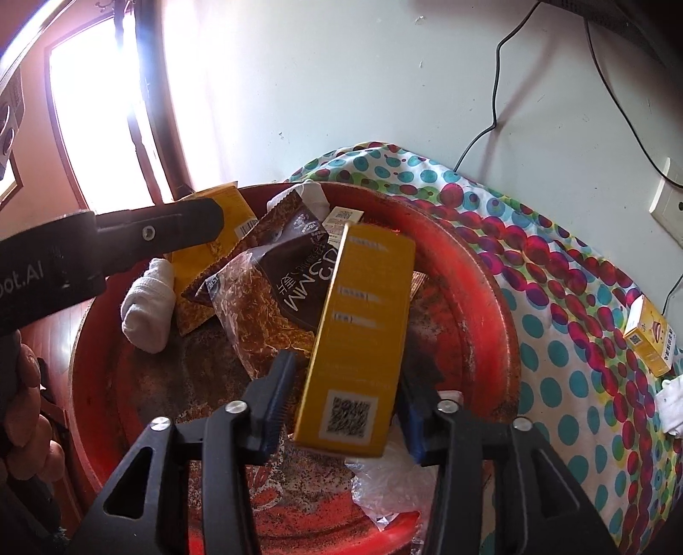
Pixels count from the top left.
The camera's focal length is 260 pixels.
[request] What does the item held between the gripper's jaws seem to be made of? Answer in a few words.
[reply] Thin cardboard
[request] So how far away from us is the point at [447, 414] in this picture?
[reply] approximately 0.069 m
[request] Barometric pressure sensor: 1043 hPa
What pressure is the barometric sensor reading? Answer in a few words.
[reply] 1043 hPa
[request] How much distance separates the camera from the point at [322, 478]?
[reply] approximately 0.115 m
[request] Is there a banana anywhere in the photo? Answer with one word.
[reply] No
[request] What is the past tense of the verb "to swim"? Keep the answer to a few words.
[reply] Swam
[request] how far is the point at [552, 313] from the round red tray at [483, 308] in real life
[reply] approximately 0.102 m
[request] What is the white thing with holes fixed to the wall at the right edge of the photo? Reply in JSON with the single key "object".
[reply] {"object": "power outlet"}
